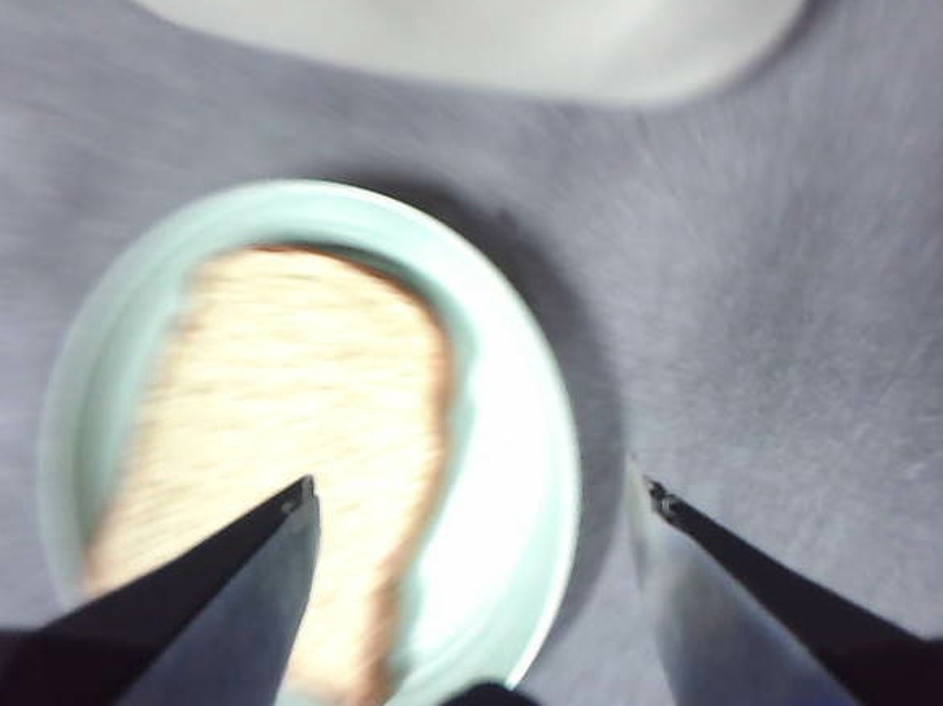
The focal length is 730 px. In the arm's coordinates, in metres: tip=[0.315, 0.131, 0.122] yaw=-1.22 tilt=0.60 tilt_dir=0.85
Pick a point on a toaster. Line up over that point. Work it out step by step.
Toaster: at (481, 25)
Spot straight below the gripper: (571, 483)
Offset right in the picture ≈ -0.013 m
Offset up in the picture ≈ 0.120 m
Picture right, in the arm's axes = (cos(yaw), sin(yaw)) = (cos(-1.22), sin(-1.22)) = (0.344, -0.939)
Picture up, in the arm's axes = (-sin(yaw), cos(yaw)) = (0.939, 0.344)
Move = offset right × picture right + offset up × picture up = -0.013 × (0.344, -0.939) + 0.120 × (0.939, 0.344) = (0.108, 0.053) m
Goal = tip + move = (0.315, 0.131) + (0.108, 0.053) = (0.423, 0.184) m
Length of the move = √(0.108² + 0.053²) = 0.120 m
Lined up before the move (within 0.02 m)? 0.120 ≥ 0.02, so no
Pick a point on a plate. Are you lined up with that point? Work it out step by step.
Plate: at (521, 421)
Spot straight below the gripper: (571, 483)
Offset right in the picture ≈ -0.018 m
Offset up in the picture ≈ 0.020 m
Picture right, in the arm's axes = (cos(yaw), sin(yaw)) = (cos(-1.22), sin(-1.22)) = (0.344, -0.939)
Picture up, in the arm's axes = (-sin(yaw), cos(yaw)) = (0.939, 0.344)
Move = offset right × picture right + offset up × picture up = -0.018 × (0.344, -0.939) + 0.020 × (0.939, 0.344) = (0.013, 0.024) m
Goal = tip + move = (0.315, 0.131) + (0.013, 0.024) = (0.328, 0.155) m
Length of the move = √(0.013² + 0.024²) = 0.027 m
Lined up (within 0.02 m)? 0.027 ≥ 0.02, so no
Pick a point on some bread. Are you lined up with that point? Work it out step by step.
Bread: at (294, 439)
Spot straight below the gripper: (571, 483)
Offset right in the picture ≈ -0.094 m
Offset up in the picture ≈ 0.013 m
Picture right, in the arm's axes = (cos(yaw), sin(yaw)) = (cos(-1.22), sin(-1.22)) = (0.344, -0.939)
Picture up, in the arm's axes = (-sin(yaw), cos(yaw)) = (0.939, 0.344)
Move = offset right × picture right + offset up × picture up = -0.094 × (0.344, -0.939) + 0.013 × (0.939, 0.344) = (-0.020, 0.093) m
Goal = tip + move = (0.315, 0.131) + (-0.020, 0.093) = (0.295, 0.224) m
Length of the move = √((-0.020)² + 0.093²) = 0.095 m
Lined up (within 0.02 m)? 0.095 ≥ 0.02, so no
